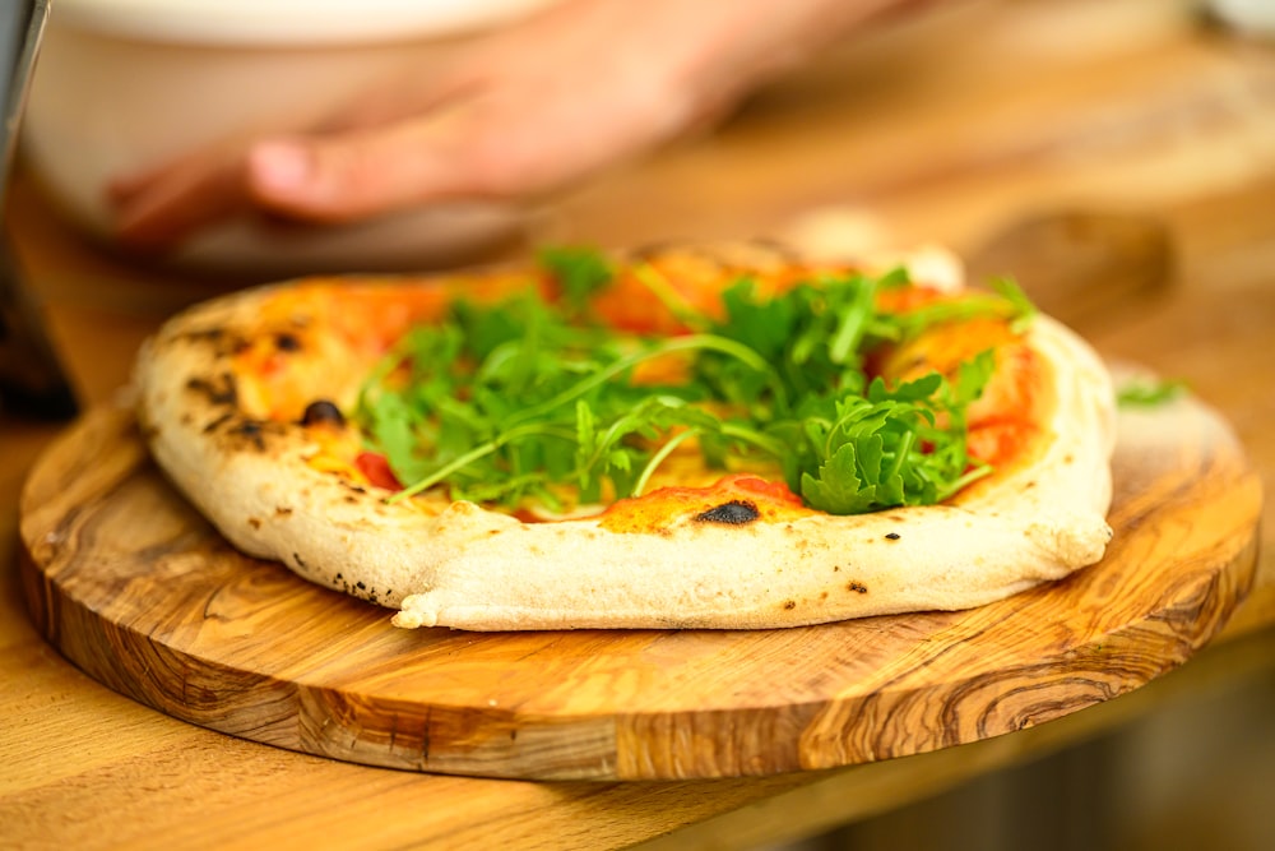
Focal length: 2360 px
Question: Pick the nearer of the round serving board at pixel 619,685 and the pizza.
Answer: The round serving board.

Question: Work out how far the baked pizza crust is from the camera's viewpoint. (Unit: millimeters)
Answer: 627 mm.

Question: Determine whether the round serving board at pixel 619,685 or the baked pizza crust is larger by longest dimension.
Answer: The round serving board.

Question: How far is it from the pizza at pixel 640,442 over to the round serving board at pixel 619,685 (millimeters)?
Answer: 118 mm.

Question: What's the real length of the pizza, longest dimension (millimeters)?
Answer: 279 mm.

